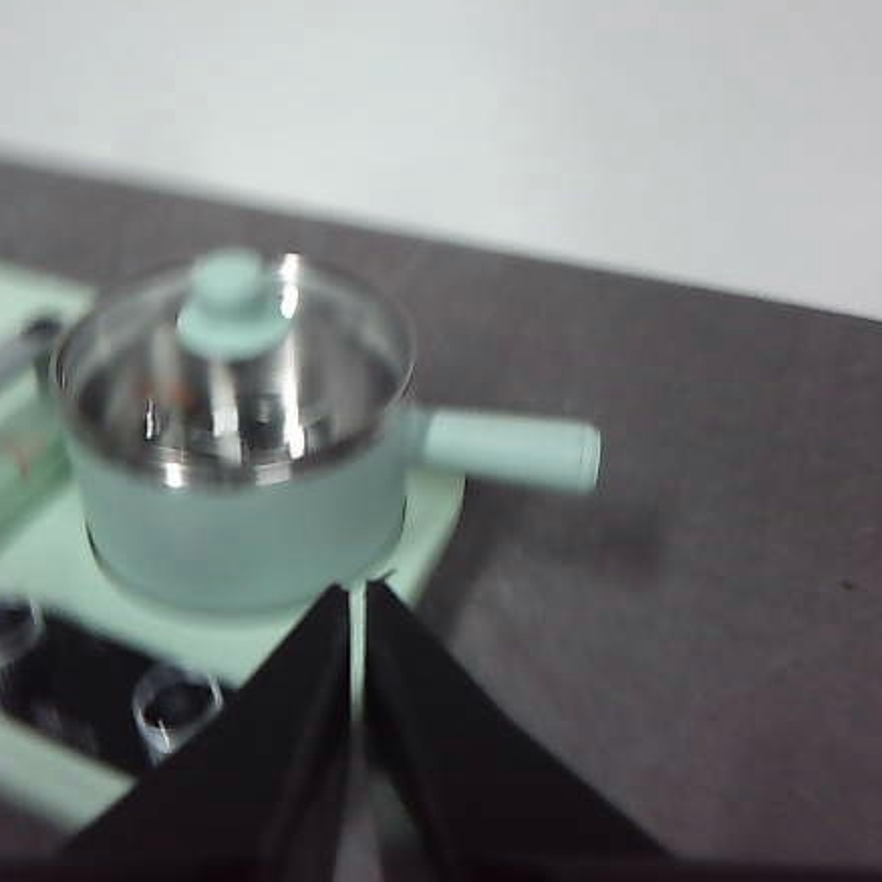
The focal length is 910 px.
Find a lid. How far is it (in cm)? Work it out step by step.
Position in the image: (240, 367)
Edges: (74, 434), (393, 309)
Span in pixels = √((393 − 74)² + (434 − 309)²) = 343 px
True span ≈ 15.1 cm
Depth = focal length × true span ÷ span in pixels = 910 × 15.1 ÷ 343 = 40.1 cm
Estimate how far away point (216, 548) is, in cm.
36.3
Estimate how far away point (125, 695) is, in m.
0.359
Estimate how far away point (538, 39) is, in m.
0.677
